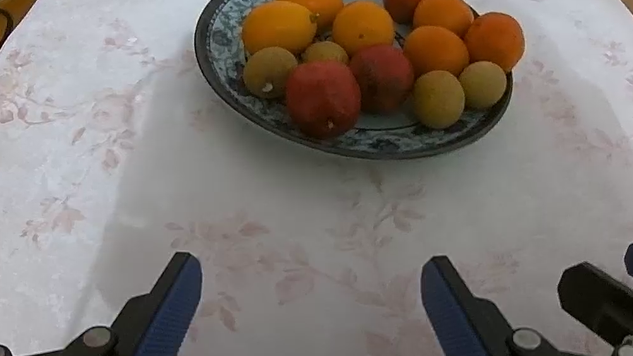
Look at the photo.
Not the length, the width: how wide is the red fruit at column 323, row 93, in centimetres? about 3.0 centimetres
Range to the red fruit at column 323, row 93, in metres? about 0.152 metres
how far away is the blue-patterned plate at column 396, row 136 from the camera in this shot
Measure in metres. about 0.172 metres
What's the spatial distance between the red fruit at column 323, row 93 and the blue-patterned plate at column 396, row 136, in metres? about 0.042 metres
